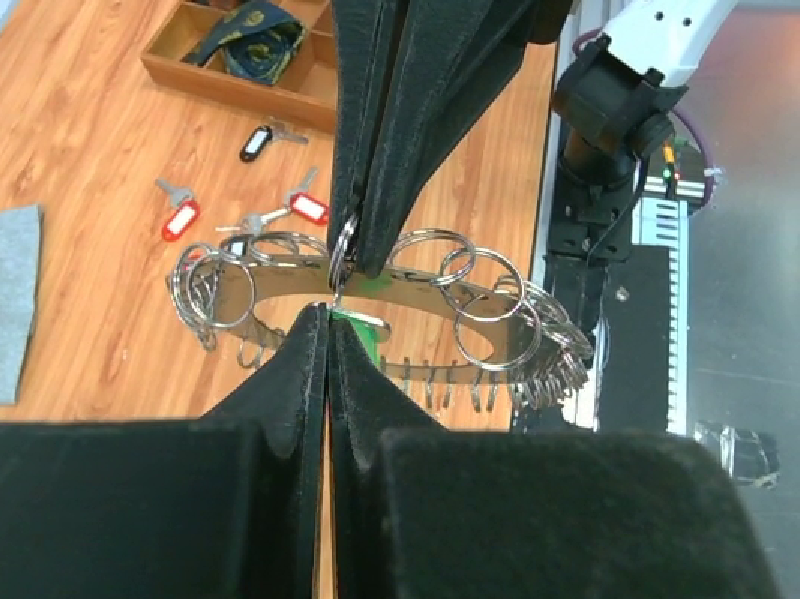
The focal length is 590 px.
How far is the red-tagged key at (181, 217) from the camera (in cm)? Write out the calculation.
Actual size ≈ 4.7 cm
Edges: (162, 237), (195, 205)
Size in the image = sqrt((195 - 162)^2 + (237 - 205)^2) = 46 px
Depth = focal length * actual size / size in the image = 590 * 4.7 / 46 = 60.3 cm
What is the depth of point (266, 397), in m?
0.088
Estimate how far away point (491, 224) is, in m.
0.557
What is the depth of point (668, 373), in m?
0.476
